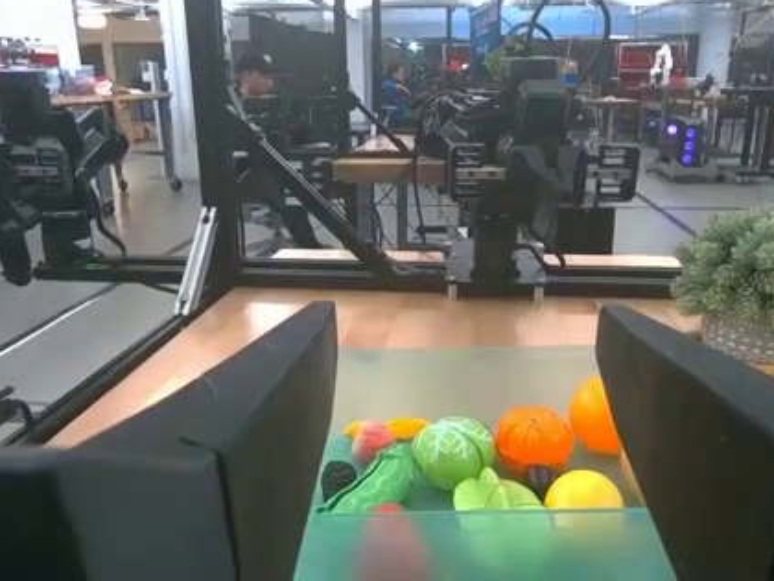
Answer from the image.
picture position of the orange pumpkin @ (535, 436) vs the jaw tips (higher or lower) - lower
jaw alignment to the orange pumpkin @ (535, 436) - 73mm to the right and 204mm down
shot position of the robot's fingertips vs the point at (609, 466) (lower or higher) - higher
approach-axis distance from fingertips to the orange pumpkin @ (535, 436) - 232mm
